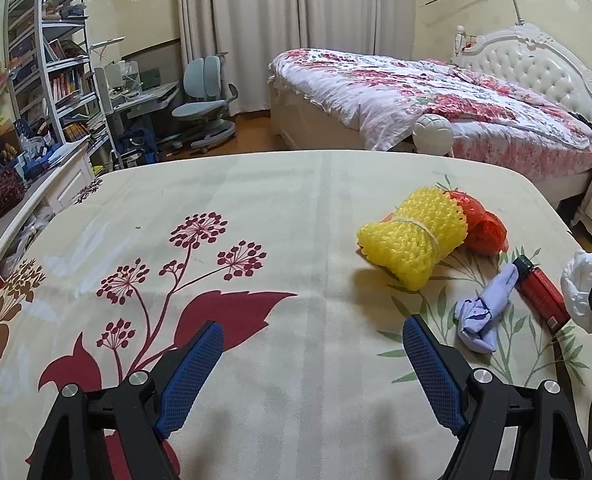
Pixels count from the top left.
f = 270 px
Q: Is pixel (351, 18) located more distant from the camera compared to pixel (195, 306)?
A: Yes
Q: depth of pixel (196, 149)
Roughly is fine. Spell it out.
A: Two hundred thirteen centimetres
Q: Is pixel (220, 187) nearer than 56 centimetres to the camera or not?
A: Yes
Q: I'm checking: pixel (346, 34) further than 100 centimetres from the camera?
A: Yes
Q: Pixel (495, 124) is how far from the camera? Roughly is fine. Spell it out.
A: Sixty-one centimetres
